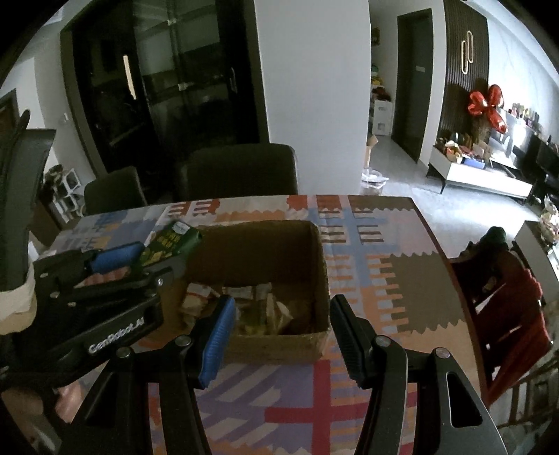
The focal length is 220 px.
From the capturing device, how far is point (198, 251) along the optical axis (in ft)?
0.99

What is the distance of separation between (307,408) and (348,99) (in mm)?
1317

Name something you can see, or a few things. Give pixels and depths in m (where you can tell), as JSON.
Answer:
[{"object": "red bow", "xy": [486, 104]}, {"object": "colourful tablecloth", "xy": [367, 244], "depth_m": 0.432}, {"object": "packet", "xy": [171, 241], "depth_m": 0.161}, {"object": "red chair", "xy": [507, 305]}]

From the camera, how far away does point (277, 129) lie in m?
1.14

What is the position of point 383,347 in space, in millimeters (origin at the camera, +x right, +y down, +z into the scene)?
(39, 41, 70)

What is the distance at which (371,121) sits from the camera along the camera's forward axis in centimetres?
277.5

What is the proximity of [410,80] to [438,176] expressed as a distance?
1.46 metres

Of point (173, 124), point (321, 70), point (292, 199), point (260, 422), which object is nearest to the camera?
point (260, 422)

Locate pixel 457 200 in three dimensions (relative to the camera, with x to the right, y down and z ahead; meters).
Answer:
(1.826, -0.426, 1.677)

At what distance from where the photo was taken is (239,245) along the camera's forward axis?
0.970 feet

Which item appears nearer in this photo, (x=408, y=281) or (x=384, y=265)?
(x=408, y=281)

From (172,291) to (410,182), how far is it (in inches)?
91.10

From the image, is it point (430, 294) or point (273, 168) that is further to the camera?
point (273, 168)

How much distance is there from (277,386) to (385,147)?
3132 millimetres

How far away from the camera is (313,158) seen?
1.27 meters

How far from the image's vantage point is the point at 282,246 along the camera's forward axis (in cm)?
29.6

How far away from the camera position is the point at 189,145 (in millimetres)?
1309

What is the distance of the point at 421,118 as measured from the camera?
1.94 meters
